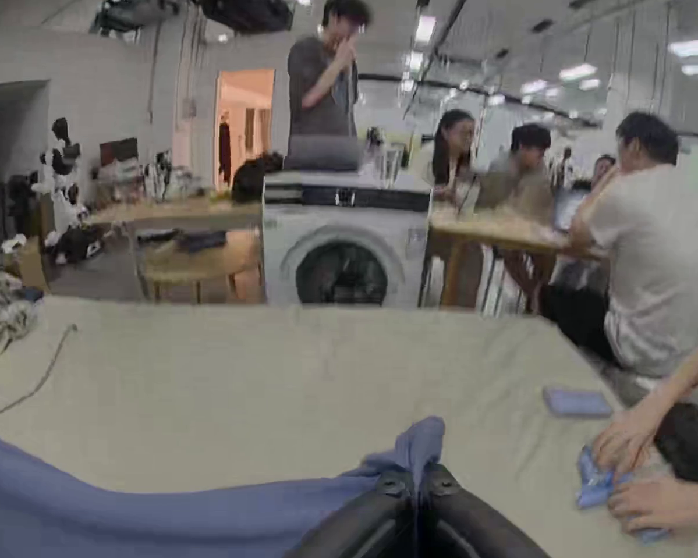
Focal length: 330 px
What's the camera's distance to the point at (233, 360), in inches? It's about 25.1 in away.
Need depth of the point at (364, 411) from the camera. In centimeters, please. Its depth is about 51.3 cm.
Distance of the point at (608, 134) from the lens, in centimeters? Estimated at 445.4 cm.
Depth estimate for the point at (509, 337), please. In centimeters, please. Around 74.1 cm.
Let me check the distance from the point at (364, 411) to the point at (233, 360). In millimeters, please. 293 mm
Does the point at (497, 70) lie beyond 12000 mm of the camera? No
